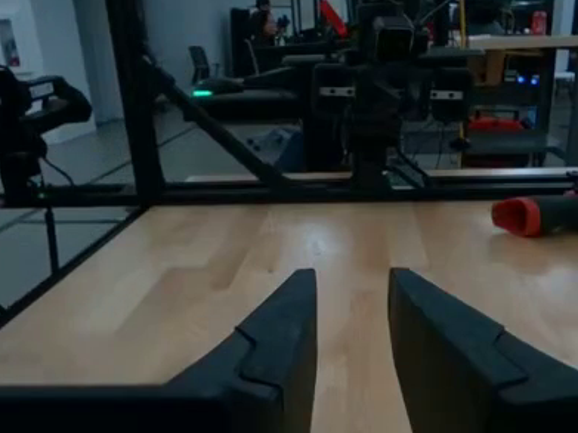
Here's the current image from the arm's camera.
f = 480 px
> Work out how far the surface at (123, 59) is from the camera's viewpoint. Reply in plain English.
The depth of the surface at (123, 59) is 718 millimeters.
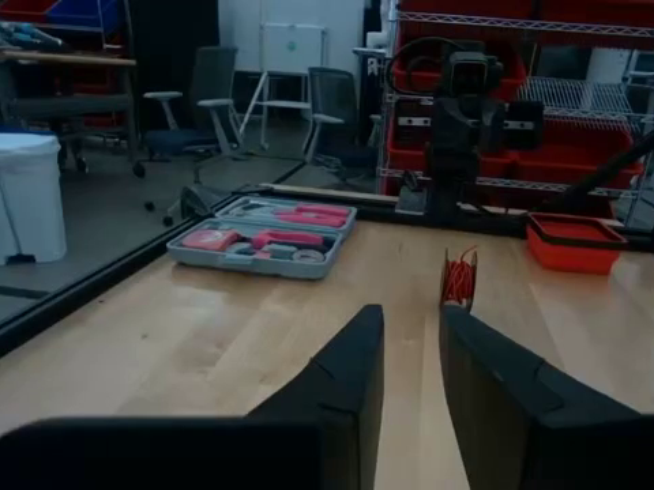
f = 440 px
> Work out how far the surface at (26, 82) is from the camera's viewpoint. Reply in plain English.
The depth of the surface at (26, 82) is 3305 millimeters.
